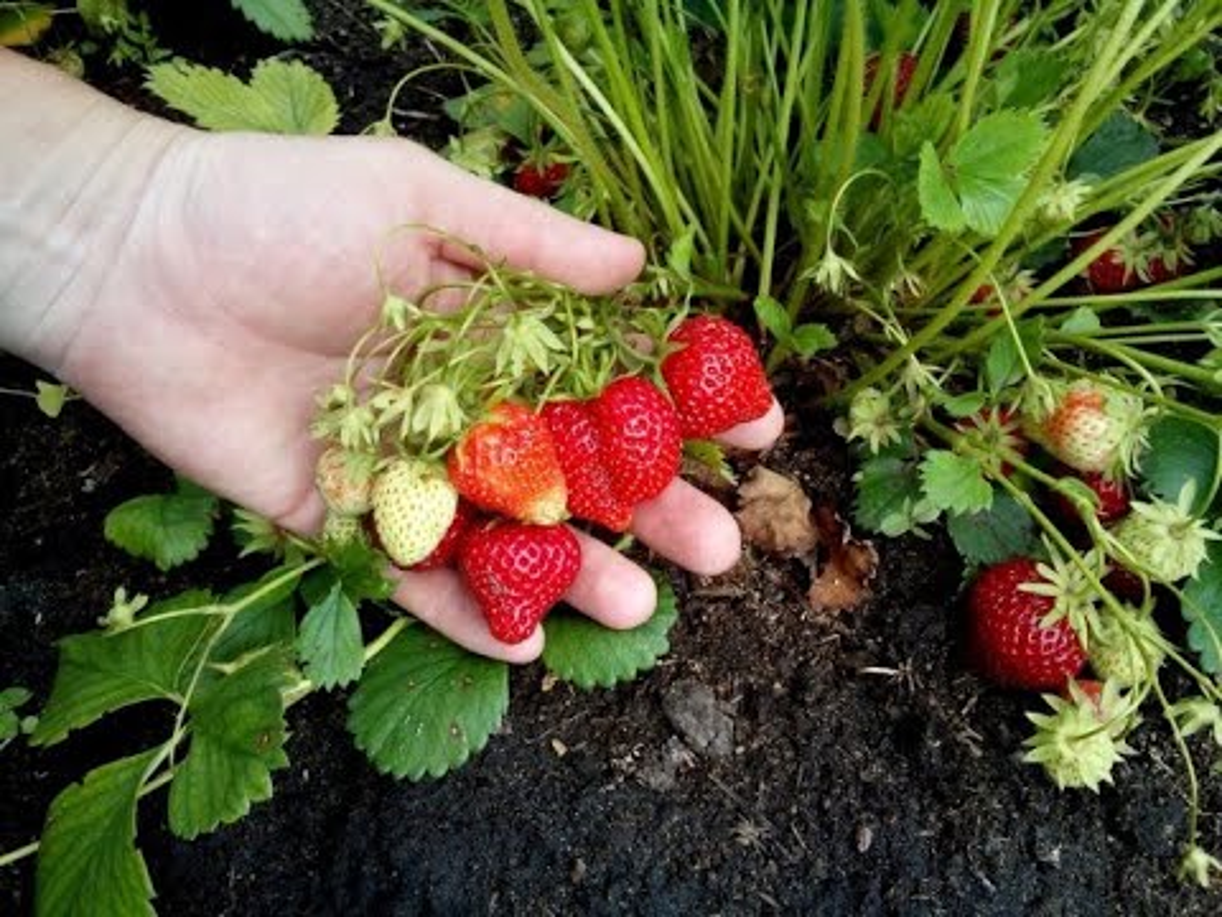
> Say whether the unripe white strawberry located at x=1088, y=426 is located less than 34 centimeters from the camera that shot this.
No
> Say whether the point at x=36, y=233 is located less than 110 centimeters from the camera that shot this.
Yes
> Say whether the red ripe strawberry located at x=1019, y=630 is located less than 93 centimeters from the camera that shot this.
Yes
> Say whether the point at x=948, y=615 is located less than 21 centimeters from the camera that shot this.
No
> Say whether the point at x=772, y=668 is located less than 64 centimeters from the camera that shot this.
Yes
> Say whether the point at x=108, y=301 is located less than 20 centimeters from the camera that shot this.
No
